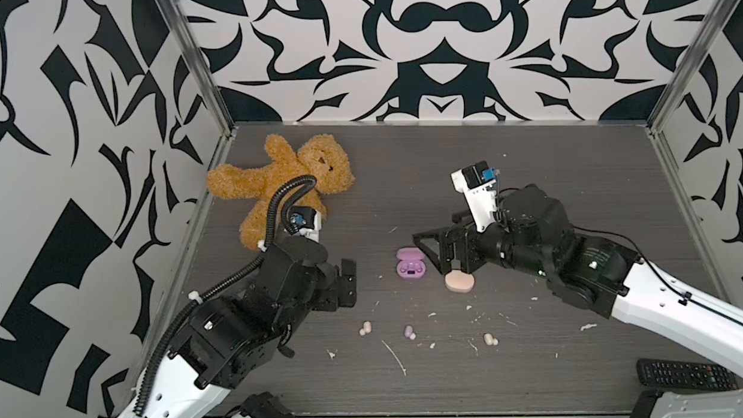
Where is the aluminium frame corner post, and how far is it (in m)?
(687, 71), 1.128 m
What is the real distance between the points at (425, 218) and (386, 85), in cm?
37.9
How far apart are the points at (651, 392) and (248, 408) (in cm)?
59.9
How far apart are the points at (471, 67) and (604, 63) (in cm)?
33.8
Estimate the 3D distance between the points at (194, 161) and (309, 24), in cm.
44.8
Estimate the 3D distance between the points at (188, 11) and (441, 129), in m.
0.678
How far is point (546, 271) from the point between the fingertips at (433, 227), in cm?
21.6
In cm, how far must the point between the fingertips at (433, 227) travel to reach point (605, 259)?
27.0
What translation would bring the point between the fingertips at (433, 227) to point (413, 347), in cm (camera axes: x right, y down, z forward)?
-3.4, 24.7, 15.3
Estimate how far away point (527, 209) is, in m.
0.529
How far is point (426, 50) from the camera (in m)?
1.119
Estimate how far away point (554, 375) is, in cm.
84.3
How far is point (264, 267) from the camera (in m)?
0.506
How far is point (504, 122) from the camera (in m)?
1.288
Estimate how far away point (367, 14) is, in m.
1.040
